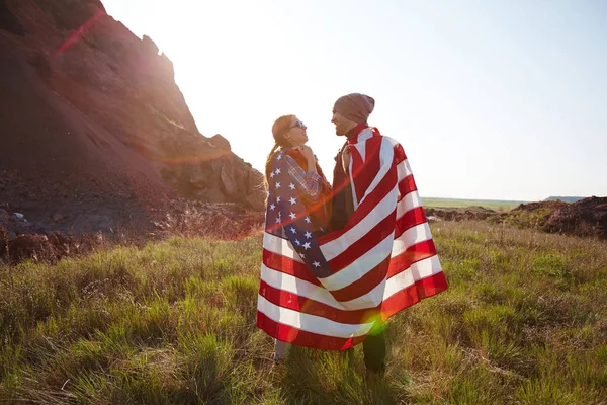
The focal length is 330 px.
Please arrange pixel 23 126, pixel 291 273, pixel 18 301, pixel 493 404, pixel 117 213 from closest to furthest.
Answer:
pixel 493 404 → pixel 291 273 → pixel 18 301 → pixel 117 213 → pixel 23 126

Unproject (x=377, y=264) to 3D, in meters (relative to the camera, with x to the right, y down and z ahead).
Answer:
(0.61, 0.51, 2.67)

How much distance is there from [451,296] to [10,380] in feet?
15.4

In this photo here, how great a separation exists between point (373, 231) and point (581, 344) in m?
2.64

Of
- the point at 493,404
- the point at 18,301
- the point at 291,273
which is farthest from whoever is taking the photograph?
the point at 18,301

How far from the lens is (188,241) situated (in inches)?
348

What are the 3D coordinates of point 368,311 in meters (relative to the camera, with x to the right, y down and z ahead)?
(0.53, 0.89, 2.67)

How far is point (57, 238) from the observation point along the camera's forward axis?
26.2ft

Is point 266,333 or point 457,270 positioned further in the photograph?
point 457,270

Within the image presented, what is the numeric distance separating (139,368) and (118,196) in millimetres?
18419

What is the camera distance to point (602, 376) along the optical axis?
2.72 meters

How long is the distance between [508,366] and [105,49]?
44050mm

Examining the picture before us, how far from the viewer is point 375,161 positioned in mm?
2801

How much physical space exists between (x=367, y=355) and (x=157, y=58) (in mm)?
48948

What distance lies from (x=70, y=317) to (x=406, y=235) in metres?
3.72

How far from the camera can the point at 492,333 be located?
3.57 metres

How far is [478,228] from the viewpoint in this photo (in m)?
11.7

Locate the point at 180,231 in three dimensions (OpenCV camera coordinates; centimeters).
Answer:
(-422, 99, 1121)

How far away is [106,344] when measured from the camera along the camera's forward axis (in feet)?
9.95

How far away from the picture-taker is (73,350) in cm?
295

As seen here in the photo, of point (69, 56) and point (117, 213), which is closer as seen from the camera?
point (117, 213)

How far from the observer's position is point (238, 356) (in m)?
3.17

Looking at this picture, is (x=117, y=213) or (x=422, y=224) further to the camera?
(x=117, y=213)
